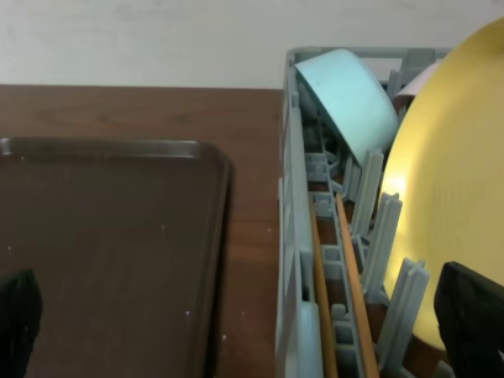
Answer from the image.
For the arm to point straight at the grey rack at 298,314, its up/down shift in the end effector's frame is 5.7 cm down.
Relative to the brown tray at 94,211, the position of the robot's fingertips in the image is lower.
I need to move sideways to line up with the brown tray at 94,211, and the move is 12.7 cm left.
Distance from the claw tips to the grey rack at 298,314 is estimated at 8.1 cm.
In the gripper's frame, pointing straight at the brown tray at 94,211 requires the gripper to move down.
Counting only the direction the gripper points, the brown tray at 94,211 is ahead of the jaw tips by 24.2 cm.
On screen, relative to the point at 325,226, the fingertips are lower.
